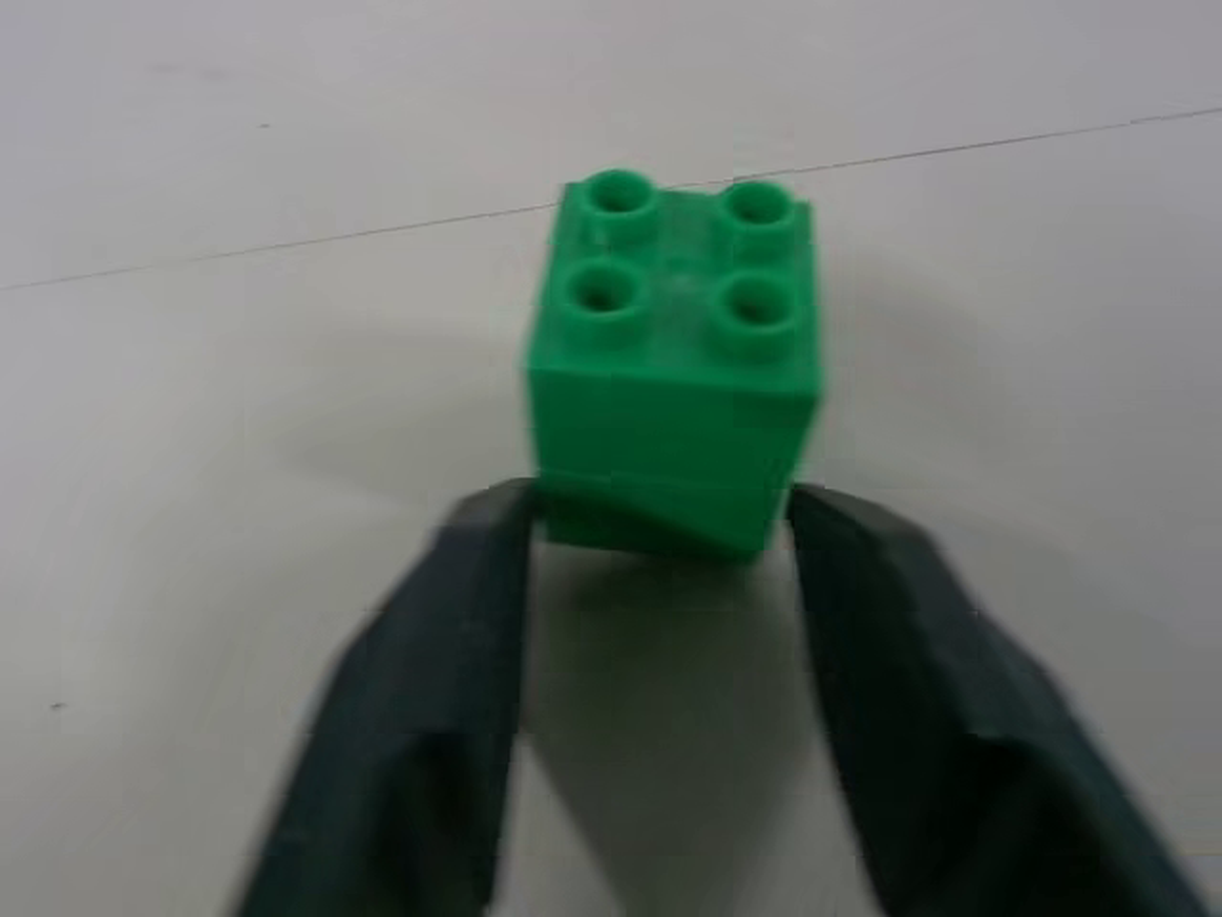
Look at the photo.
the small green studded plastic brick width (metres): 0.031
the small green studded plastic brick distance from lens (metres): 0.080
